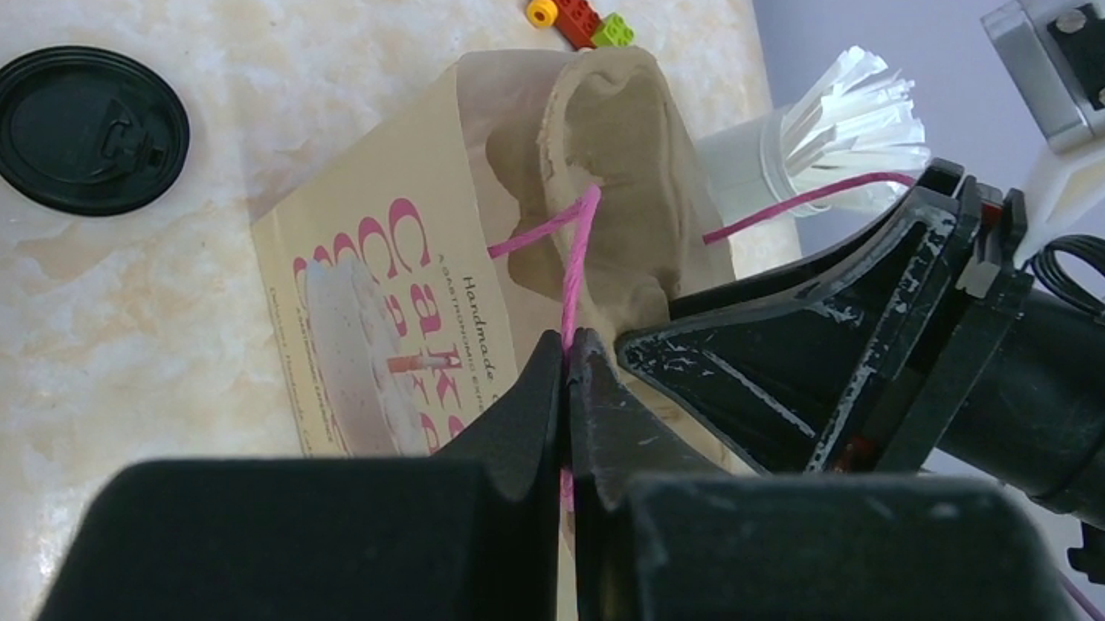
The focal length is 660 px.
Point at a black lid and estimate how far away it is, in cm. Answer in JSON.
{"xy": [84, 127], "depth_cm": 35.9}
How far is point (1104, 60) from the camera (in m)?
0.152
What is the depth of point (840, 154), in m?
0.567
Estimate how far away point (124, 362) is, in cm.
37.2
